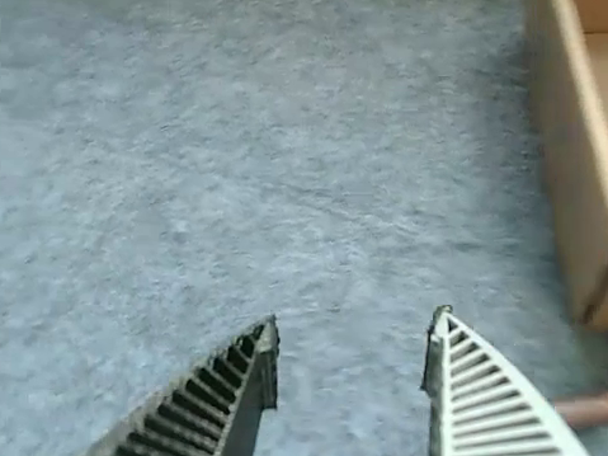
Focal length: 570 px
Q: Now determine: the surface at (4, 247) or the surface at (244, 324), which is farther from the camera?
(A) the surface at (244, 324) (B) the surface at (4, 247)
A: (B) the surface at (4, 247)
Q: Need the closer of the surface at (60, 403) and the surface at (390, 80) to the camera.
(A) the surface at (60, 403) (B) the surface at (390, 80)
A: (A) the surface at (60, 403)
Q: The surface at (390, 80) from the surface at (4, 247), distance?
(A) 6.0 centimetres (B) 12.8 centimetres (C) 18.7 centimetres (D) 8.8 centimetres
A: (C) 18.7 centimetres
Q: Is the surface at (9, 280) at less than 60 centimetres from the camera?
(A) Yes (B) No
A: (A) Yes
